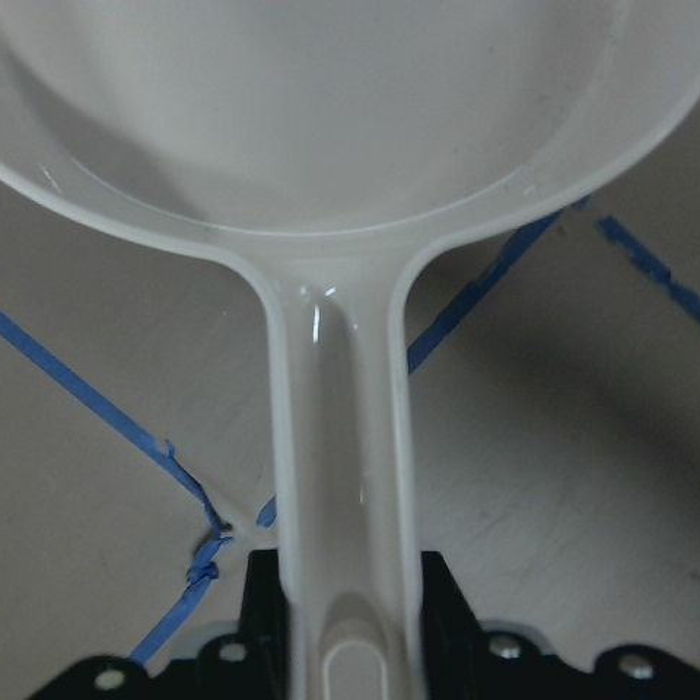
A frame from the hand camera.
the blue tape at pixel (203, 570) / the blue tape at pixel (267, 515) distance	5 centimetres.
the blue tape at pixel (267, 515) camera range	37 centimetres.
